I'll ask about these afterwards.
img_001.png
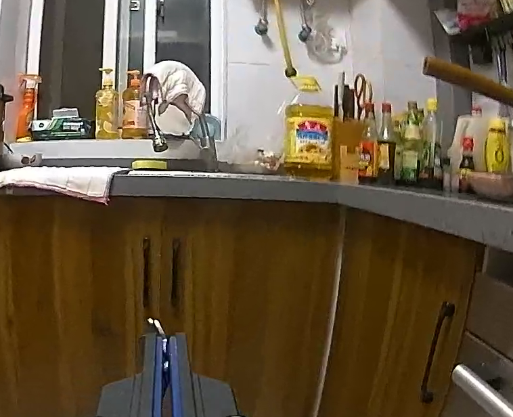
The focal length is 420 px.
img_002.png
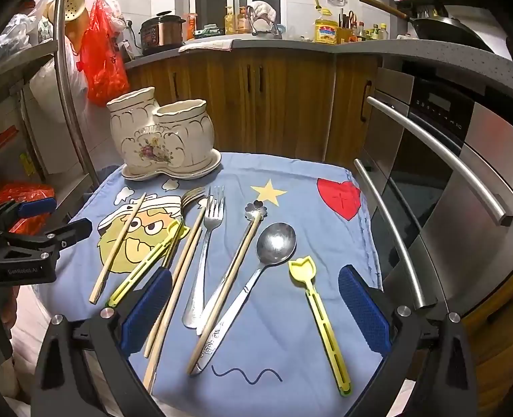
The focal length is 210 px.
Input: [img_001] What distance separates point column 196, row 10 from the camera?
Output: ~1576 mm
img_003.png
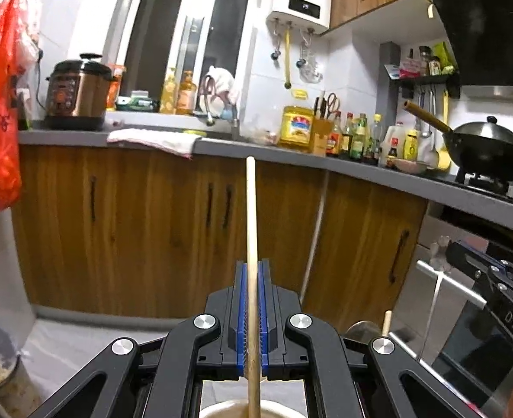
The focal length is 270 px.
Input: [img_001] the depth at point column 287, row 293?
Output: ~952 mm
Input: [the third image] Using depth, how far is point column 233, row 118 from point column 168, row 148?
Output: ~579 mm
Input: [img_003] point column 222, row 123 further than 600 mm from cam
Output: yes
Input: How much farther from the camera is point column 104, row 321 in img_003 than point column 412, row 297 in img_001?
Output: 287 mm
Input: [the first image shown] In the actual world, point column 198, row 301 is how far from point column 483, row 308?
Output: ~630 mm
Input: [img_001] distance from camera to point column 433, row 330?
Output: ~556 mm
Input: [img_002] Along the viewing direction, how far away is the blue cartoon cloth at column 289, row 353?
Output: ~135 mm
